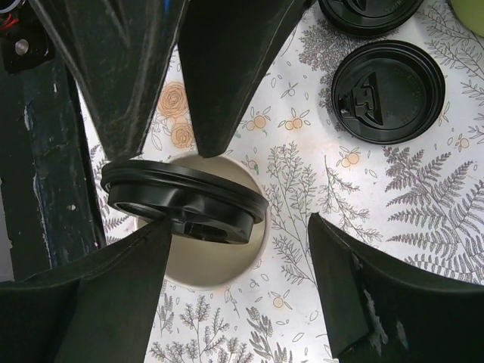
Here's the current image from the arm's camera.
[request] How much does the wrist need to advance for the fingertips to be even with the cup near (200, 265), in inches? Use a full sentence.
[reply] Only counting the approach direction, the cup near (200, 265) is forward of the fingertip plane by 0.2 inches.
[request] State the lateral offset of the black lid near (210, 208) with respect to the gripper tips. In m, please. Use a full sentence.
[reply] The lateral shift required before the jaws line up with the black lid near (210, 208) is 0.012 meters to the left.
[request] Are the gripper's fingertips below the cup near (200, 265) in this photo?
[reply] No.
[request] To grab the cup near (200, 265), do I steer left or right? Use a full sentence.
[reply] In the photo, the cup near (200, 265) is found to the left of the gripper.
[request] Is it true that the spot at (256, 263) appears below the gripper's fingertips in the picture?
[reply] Yes.
